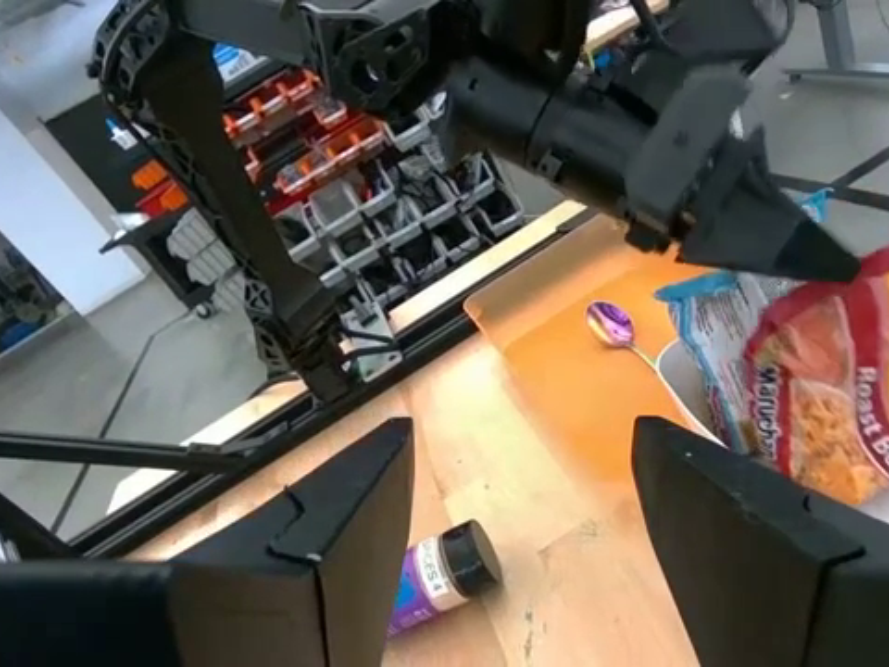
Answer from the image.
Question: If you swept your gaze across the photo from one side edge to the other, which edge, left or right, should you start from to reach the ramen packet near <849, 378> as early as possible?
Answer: right

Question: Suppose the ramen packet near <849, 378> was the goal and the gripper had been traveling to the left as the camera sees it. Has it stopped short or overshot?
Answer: overshot

